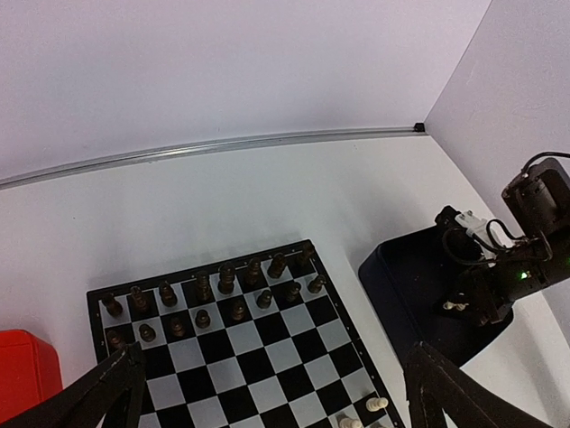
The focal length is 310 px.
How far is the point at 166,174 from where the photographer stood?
0.428 metres

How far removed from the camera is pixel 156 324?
0.938 feet

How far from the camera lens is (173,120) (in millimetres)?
451

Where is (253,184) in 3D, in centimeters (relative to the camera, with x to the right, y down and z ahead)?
(-4.6, -4.4, 45.5)

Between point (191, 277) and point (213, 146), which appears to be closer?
point (191, 277)

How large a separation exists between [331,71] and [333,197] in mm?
224

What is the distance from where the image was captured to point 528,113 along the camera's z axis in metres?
0.465

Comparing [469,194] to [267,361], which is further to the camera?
[469,194]

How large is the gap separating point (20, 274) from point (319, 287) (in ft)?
1.233

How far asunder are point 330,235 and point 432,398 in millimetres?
354

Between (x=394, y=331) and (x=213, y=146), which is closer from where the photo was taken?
(x=394, y=331)

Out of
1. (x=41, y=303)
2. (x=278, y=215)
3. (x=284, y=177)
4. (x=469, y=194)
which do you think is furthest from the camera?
(x=469, y=194)

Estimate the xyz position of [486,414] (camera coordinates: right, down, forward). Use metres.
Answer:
(0.048, 0.047, 0.051)

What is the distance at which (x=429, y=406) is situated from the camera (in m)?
0.079

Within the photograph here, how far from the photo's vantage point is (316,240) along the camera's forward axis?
418 millimetres

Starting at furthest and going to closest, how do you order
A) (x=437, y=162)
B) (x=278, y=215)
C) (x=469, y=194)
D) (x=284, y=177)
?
1. (x=437, y=162)
2. (x=469, y=194)
3. (x=284, y=177)
4. (x=278, y=215)

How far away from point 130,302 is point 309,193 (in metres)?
0.298

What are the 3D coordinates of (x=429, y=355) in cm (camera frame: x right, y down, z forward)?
(4.6, 4.4, 8.2)

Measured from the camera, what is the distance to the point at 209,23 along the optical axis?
1.141 feet

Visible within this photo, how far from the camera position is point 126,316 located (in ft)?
0.923

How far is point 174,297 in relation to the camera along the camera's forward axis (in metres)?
0.299

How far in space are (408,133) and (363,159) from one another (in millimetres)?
231

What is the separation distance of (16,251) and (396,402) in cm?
51.2
